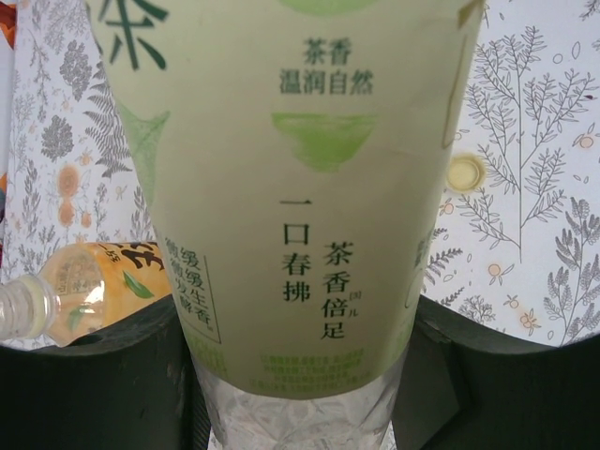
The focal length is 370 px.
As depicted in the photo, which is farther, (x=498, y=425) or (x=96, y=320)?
(x=96, y=320)

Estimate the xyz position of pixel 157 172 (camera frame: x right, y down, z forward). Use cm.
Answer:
(-2.3, -0.9, 6.0)

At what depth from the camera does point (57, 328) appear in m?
0.188

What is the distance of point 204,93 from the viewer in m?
0.050

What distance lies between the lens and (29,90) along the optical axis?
491mm

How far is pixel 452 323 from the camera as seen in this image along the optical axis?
0.086 m

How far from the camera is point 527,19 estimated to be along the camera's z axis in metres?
0.264

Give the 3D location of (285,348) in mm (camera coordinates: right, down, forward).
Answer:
(-2, 24, 72)

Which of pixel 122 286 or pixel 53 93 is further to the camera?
pixel 53 93

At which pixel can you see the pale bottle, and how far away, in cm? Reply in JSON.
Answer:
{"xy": [300, 234], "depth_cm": 6.0}

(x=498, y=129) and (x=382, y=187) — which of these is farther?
(x=498, y=129)

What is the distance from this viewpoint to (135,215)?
418mm

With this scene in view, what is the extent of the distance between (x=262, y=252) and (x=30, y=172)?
0.563 metres

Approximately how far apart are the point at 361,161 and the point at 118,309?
0.629 ft

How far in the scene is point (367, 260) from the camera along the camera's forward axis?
0.212 ft

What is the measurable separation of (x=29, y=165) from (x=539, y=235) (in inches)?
23.31

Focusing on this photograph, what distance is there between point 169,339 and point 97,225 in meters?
0.415

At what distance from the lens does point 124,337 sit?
0.075 m
